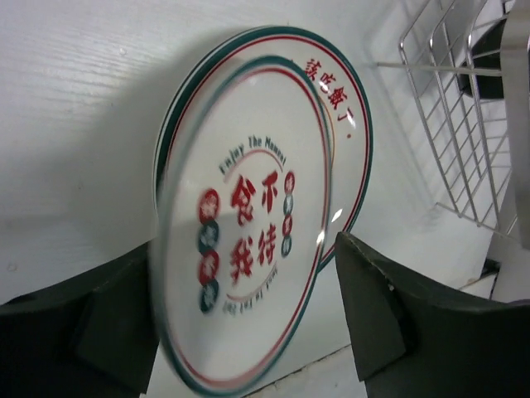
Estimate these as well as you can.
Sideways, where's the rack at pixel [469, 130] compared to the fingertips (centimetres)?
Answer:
Right 26.8 centimetres.
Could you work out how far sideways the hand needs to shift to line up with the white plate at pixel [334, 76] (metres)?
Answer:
Right 0.050 metres.
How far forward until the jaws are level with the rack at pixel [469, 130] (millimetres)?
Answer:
253 millimetres.
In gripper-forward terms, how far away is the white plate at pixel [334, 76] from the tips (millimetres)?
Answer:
119 millimetres.
